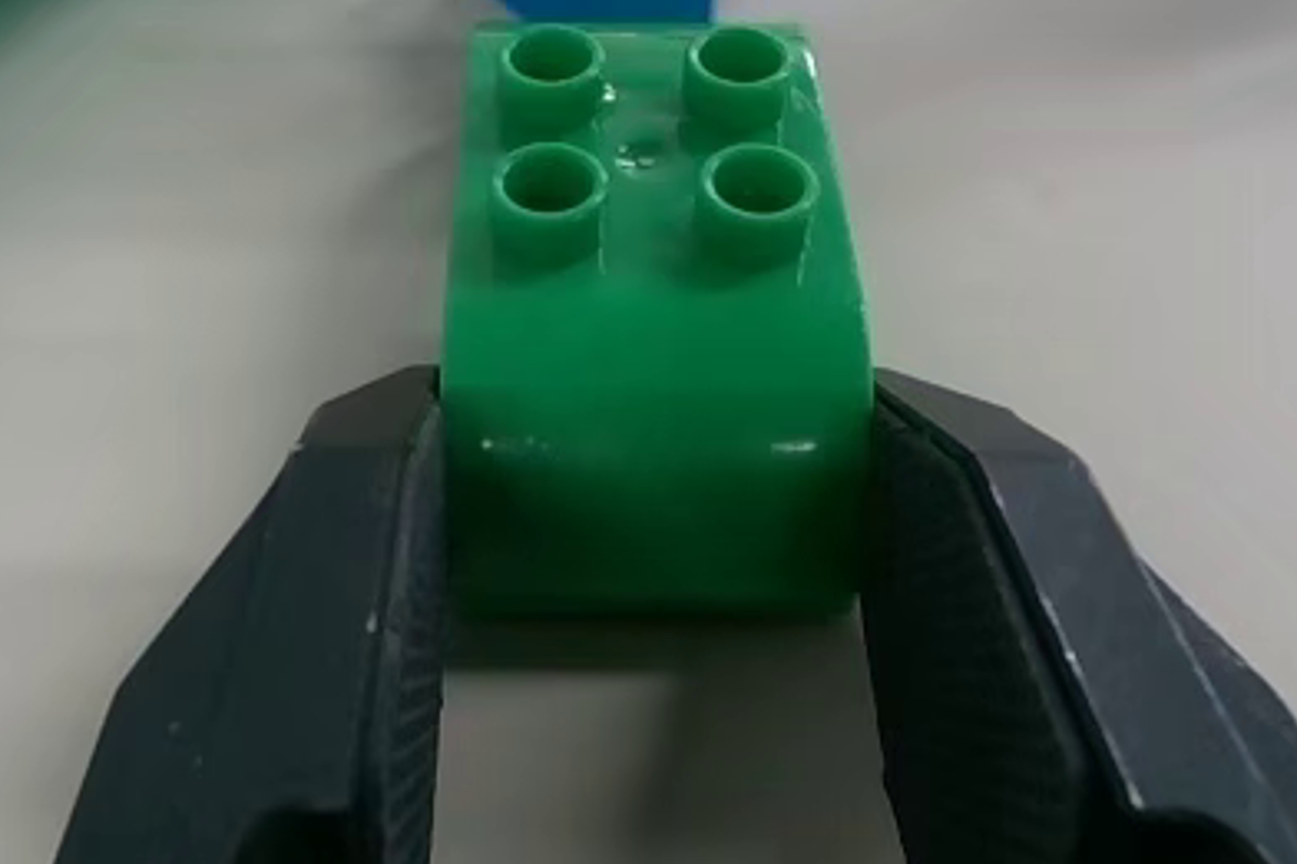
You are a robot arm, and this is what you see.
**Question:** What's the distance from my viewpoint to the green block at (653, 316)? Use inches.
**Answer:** 3.8 inches.

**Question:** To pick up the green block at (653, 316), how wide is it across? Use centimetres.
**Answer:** 3.2 centimetres.

